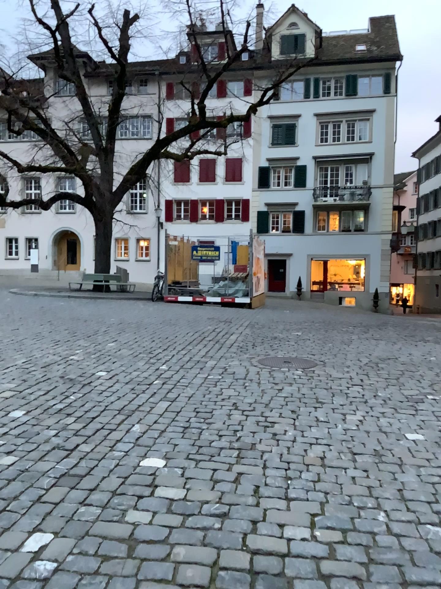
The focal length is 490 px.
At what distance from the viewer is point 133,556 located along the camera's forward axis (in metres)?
2.21

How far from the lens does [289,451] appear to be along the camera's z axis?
11.4ft

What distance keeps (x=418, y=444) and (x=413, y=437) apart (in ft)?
0.41

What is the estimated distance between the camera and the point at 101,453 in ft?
11.0

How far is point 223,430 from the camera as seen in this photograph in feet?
12.7

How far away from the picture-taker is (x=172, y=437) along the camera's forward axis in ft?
12.1

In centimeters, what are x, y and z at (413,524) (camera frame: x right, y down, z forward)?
(101, 123, 256)

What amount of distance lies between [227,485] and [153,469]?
510 millimetres

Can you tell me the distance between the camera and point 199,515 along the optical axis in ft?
8.44

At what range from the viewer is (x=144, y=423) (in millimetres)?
3986

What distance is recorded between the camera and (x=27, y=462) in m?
3.18

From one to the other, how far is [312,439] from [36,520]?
2.05 m

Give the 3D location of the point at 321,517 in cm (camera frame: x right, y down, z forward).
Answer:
(54, 122, 260)

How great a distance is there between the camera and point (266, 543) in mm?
2354

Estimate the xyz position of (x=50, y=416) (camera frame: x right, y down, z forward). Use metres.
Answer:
(-1.40, 1.06, 4.05)
